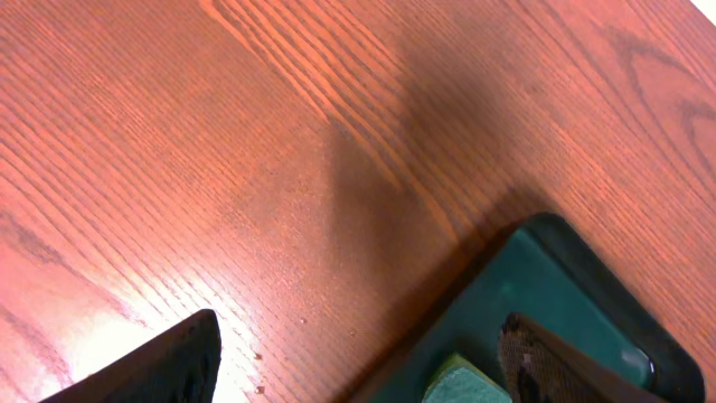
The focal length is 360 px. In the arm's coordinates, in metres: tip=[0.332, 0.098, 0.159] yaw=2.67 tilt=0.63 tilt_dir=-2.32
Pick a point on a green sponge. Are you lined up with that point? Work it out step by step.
Green sponge: pixel (461, 385)
Spot straight below the gripper: (312, 283)
Error right in the picture ≈ 0.095 m
Error up in the picture ≈ -0.064 m
Picture right, in the arm's axes = (cos(yaw), sin(yaw)) = (cos(2.67), sin(2.67)) = (-0.891, 0.454)
Picture up, in the arm's axes = (-sin(yaw), cos(yaw)) = (-0.454, -0.891)
Move = error right × picture right + error up × picture up = 0.095 × (-0.891, 0.454) + (-0.064) × (-0.454, -0.891) = (-0.056, 0.100) m
Target = tip + move = (0.332, 0.098) + (-0.056, 0.100) = (0.276, 0.198) m
Length of the move = √((-0.056)² + 0.100²) = 0.115 m
Lined up (within 0.02 m)? 0.115 ≥ 0.02, so no
